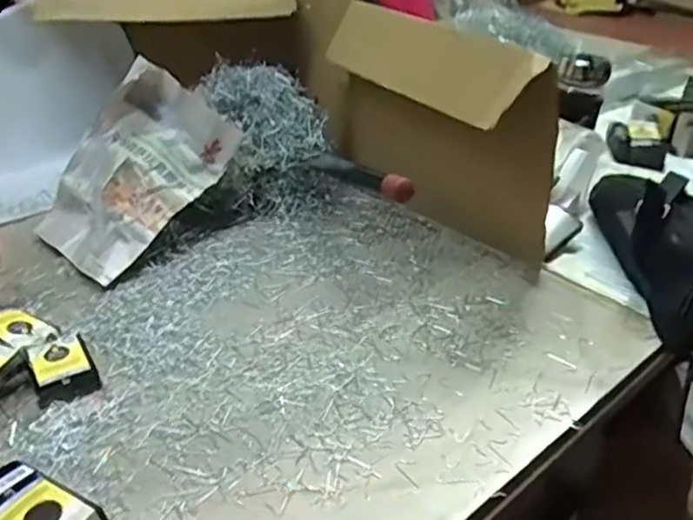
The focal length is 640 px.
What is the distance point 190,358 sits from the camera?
63.4cm

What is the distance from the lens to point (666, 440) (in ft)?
2.406

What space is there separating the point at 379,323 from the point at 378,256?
13.4cm

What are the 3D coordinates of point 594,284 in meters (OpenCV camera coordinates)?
(0.292, 0.029, 0.754)

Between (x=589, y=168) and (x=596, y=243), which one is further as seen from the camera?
(x=589, y=168)

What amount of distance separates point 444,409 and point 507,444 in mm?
64

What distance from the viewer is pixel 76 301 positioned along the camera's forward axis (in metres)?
0.731

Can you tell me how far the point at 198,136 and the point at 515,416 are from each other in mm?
523

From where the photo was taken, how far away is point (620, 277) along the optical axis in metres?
0.747

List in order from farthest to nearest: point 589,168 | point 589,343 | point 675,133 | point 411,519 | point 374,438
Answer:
point 675,133 > point 589,168 > point 589,343 > point 374,438 > point 411,519

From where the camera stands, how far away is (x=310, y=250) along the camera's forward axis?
813mm

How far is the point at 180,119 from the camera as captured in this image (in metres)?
0.832

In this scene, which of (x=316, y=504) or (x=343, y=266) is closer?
(x=316, y=504)

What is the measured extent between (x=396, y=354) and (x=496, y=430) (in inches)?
5.07

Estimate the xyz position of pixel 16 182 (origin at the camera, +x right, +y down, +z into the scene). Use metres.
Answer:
(-0.479, -0.113, 0.932)

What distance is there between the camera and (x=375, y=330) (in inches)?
26.52

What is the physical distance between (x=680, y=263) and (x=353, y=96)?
1.562ft

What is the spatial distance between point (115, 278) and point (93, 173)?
168 mm

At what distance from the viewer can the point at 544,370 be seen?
2.058ft

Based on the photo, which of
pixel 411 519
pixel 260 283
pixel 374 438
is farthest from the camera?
pixel 260 283

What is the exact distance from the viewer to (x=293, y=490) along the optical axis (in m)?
0.502

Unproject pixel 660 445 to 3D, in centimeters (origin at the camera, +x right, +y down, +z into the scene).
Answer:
(36.2, 21.4, 73.8)

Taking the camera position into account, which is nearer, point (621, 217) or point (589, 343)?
point (589, 343)
